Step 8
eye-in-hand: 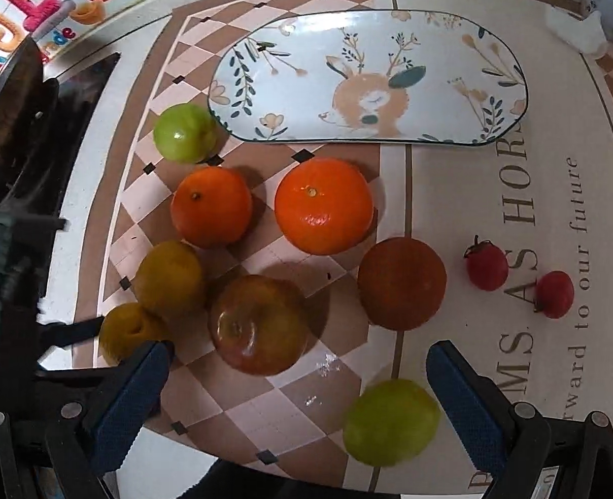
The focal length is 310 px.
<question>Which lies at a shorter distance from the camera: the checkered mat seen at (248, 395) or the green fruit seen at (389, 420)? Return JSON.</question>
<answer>{"answer": "green fruit"}</answer>
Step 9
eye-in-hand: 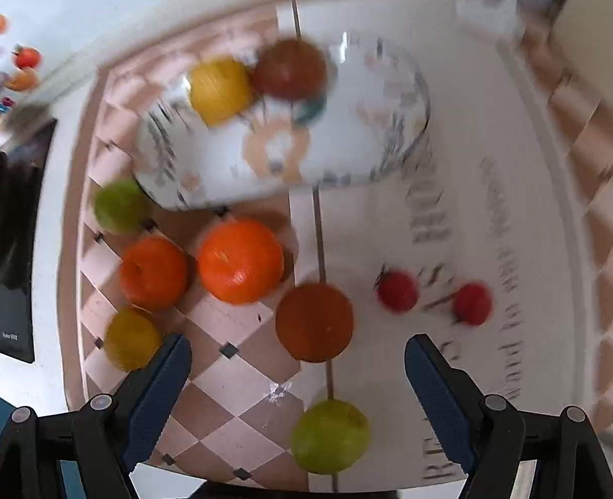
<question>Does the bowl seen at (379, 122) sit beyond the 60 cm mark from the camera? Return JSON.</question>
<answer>{"answer": false}</answer>
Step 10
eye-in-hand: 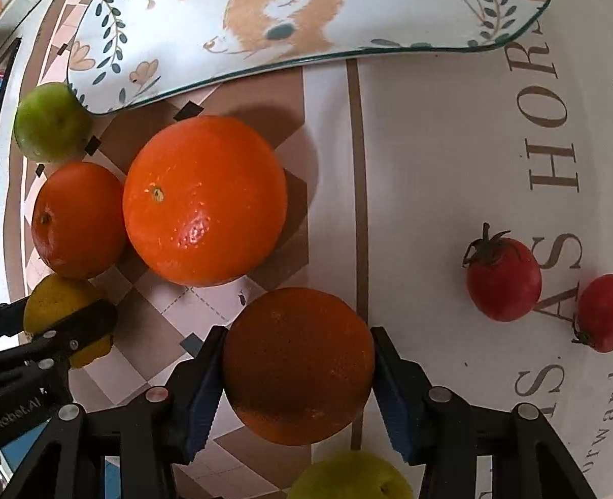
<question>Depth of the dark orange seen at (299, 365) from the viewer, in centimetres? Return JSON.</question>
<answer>{"answer_cm": 8.4}</answer>
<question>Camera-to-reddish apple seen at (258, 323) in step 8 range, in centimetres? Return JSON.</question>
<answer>{"answer_cm": 15.9}</answer>
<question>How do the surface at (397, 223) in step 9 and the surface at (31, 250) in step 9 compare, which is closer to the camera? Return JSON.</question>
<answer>{"answer": "surface at (397, 223) in step 9"}</answer>
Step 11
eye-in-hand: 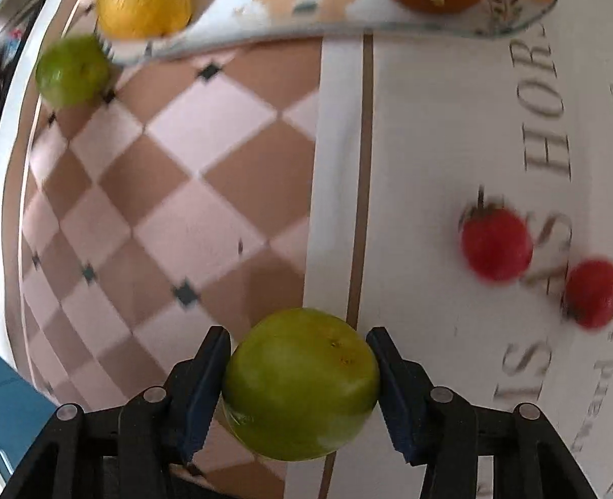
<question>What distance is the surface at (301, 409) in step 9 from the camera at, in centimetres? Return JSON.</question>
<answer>{"answer_cm": 22.9}</answer>
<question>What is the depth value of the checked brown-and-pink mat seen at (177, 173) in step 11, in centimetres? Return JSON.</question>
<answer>{"answer_cm": 15.0}</answer>
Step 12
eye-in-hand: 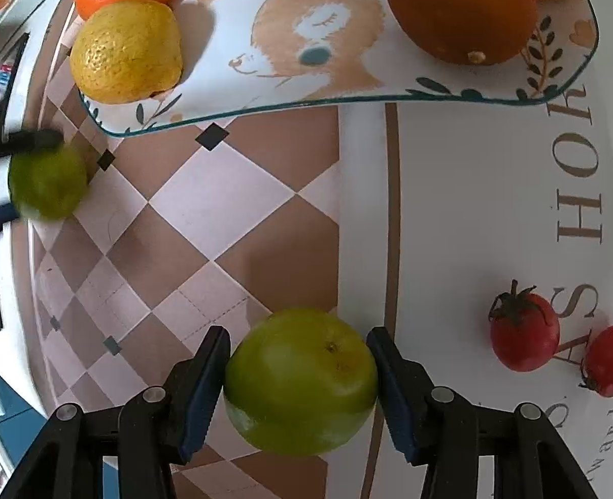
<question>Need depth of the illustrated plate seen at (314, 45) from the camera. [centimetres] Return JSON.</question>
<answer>{"answer_cm": 11.5}</answer>
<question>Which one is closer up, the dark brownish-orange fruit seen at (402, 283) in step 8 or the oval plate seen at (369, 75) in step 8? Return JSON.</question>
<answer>{"answer": "dark brownish-orange fruit"}</answer>
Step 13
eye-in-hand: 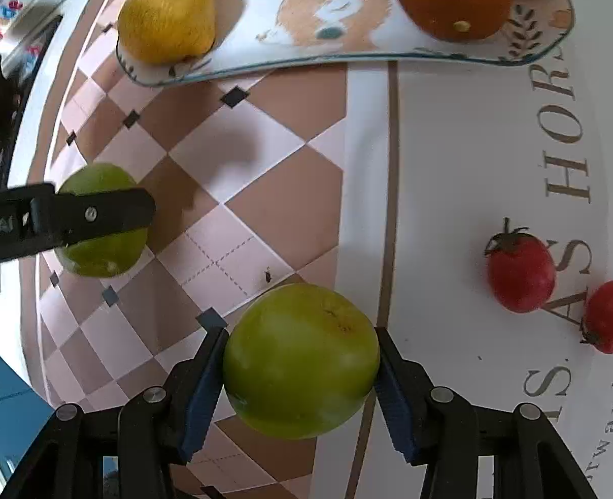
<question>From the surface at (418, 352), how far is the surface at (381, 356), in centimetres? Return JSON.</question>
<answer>{"answer_cm": 4.0}</answer>
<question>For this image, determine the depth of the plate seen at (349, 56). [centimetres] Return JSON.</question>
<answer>{"answer_cm": 10.8}</answer>
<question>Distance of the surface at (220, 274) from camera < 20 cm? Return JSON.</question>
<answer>{"answer": true}</answer>
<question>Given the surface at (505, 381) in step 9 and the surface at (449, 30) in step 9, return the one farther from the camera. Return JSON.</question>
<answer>{"answer": "surface at (449, 30) in step 9"}</answer>
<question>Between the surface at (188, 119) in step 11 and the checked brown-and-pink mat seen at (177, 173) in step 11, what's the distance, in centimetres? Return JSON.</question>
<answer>{"answer_cm": 3.0}</answer>
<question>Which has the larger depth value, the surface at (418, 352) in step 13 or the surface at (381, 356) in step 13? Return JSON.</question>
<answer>{"answer": "surface at (418, 352) in step 13"}</answer>
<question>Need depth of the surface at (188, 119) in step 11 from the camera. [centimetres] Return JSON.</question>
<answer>{"answer_cm": 14.8}</answer>
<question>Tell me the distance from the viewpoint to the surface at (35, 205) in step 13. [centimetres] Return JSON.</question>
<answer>{"answer_cm": 6.0}</answer>
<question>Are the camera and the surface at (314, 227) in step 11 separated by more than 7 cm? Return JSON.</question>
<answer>{"answer": true}</answer>
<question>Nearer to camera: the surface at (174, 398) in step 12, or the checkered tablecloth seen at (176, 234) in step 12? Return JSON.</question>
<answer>{"answer": "surface at (174, 398) in step 12"}</answer>
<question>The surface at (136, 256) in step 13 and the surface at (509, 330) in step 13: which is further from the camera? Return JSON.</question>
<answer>{"answer": "surface at (136, 256) in step 13"}</answer>
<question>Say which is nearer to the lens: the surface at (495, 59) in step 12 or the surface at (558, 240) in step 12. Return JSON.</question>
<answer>{"answer": "surface at (495, 59) in step 12"}</answer>
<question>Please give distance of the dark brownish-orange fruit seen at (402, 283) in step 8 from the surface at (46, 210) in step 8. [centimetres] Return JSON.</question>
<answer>{"answer_cm": 43.0}</answer>
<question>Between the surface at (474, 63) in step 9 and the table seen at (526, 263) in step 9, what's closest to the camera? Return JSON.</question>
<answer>{"answer": "table seen at (526, 263) in step 9"}</answer>
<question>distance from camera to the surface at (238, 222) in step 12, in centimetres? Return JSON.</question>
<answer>{"answer_cm": 13.9}</answer>
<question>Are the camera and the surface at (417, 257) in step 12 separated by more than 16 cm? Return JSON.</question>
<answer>{"answer": false}</answer>
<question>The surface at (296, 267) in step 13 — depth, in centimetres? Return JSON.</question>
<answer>{"answer_cm": 14.1}</answer>
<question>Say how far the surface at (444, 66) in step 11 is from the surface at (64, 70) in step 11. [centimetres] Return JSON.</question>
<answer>{"answer_cm": 21.2}</answer>
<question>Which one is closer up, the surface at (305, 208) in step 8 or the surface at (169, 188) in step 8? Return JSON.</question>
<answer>{"answer": "surface at (305, 208) in step 8"}</answer>
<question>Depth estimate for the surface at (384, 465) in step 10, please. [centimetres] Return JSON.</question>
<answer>{"answer_cm": 10.7}</answer>
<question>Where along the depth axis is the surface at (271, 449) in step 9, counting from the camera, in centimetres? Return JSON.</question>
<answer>{"answer_cm": 22.7}</answer>
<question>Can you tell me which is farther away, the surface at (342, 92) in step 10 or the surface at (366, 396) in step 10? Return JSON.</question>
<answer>{"answer": "surface at (342, 92) in step 10"}</answer>
